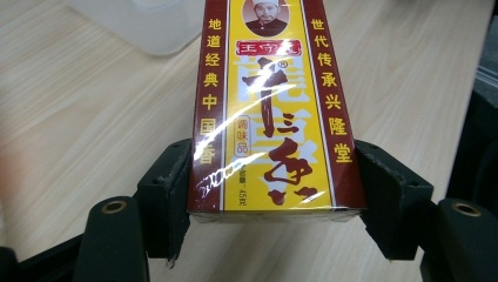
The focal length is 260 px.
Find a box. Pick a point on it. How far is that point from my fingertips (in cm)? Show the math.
Where the fingertips would meet: at (270, 158), depth ≈ 11.4 cm
Box: at (275, 172), depth ≈ 8.1 cm
Forward = object depth - fingertip depth = 8.1 - 11.4 = -3.3 cm
Right of the fingertips ≈ -0.1 cm
Down from the fingertips ≈ 0.2 cm
Total distance = sqrt(forward^2 + right^2 + down^2) = sqrt((-3.3)^2 + (-0.1)^2 + 0.2^2) = 3.3 cm
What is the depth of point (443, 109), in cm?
21.1
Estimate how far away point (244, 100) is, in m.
0.090
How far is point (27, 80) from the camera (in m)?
0.192
